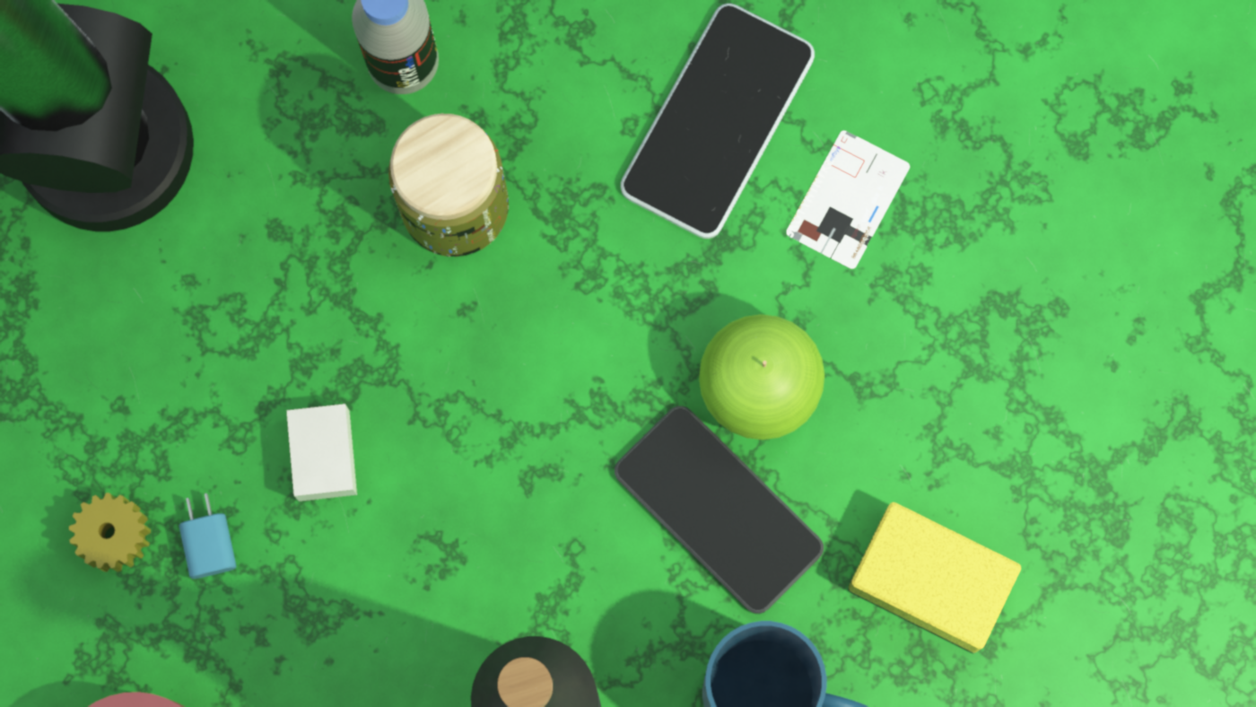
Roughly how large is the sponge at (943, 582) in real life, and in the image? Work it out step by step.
Real size ≈ 9.6 cm
Opposite edges: (868, 545), (1000, 611)
Size in the image = √((1000 - 868)² + (611 - 545)²) = 148 px
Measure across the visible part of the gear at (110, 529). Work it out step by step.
Real size ≈ 4.9 cm
Opposite edges: (90, 564), (128, 500)
Size in the image = √((128 - 90)² + (564 - 500)²) = 74 px
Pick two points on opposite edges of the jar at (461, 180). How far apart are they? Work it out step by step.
Real size ≈ 7.3 cm
Opposite edges: (396, 202), (502, 167)
Size in the image = √((502 - 396)² + (202 - 167)²) = 112 px
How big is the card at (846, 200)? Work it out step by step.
Real size ≈ 8.5 cm
Opposite edges: (819, 251), (876, 147)
Size in the image = √((876 - 819)² + (251 - 147)²) = 119 px
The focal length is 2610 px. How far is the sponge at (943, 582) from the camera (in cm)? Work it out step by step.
Depth = focal length × real size / size in the image = 2610 × 9.6 / 148 = 169.3 cm
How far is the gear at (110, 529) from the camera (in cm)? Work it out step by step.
Depth = focal length × real size / size in the image = 2610 × 4.9 / 74 = 172.8 cm
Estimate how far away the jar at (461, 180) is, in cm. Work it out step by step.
Depth = focal length × real size / size in the image = 2610 × 7.3 / 112 = 170.1 cm
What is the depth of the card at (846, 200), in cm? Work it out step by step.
Depth = focal length × real size / size in the image = 2610 × 8.5 / 119 = 186.4 cm
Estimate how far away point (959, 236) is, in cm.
181.4
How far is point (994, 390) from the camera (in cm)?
179.2
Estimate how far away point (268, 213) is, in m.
1.822
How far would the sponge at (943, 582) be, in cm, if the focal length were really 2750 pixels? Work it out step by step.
Depth = focal length × real size / size in the image = 2750 × 9.6 / 148 = 178.4 cm
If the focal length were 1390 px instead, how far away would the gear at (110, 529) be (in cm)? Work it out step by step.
Depth = focal length × real size / size in the image = 1390 × 4.9 / 74 = 92.0 cm
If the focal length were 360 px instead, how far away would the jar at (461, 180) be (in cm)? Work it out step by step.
Depth = focal length × real size / size in the image = 360 × 7.3 / 112 = 23.5 cm
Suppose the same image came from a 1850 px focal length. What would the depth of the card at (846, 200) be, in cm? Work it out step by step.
Depth = focal length × real size / size in the image = 1850 × 8.5 / 119 = 132.1 cm
